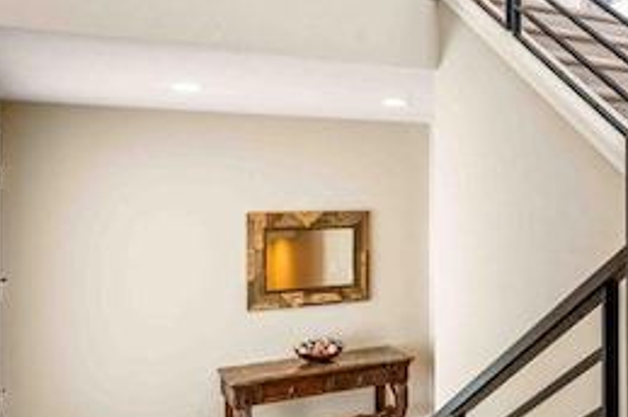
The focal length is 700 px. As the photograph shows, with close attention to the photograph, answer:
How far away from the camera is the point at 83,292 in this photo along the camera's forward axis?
4.94 meters

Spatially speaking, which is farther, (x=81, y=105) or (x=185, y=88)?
(x=81, y=105)

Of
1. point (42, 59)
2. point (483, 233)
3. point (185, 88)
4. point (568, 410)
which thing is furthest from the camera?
point (185, 88)

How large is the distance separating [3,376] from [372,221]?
2.62 m

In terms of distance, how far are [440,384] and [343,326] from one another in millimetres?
2550

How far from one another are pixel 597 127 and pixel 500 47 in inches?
24.3

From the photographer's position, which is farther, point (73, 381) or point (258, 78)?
point (73, 381)

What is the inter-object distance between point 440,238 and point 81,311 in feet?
9.48

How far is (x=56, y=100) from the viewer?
4.61 meters

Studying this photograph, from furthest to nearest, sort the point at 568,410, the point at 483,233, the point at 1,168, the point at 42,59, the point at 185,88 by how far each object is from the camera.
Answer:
the point at 1,168, the point at 185,88, the point at 42,59, the point at 483,233, the point at 568,410

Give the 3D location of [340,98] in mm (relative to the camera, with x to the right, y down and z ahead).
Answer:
(184, -632, 4094)

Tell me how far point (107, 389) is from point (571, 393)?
143 inches

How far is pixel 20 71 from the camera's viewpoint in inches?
136

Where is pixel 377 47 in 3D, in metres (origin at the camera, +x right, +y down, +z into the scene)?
(0.27, -0.64, 2.81)

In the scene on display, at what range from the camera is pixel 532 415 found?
2.31m

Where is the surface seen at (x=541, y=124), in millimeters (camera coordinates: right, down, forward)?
(763, -279, 2232)

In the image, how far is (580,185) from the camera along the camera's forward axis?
80.8 inches

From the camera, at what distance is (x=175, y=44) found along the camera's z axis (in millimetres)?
2633

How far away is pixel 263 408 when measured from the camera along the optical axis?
207 inches

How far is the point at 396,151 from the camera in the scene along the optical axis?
5.58 metres

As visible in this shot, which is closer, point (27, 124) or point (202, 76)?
point (202, 76)

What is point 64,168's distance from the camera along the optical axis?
486cm

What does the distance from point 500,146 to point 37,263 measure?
3.38m
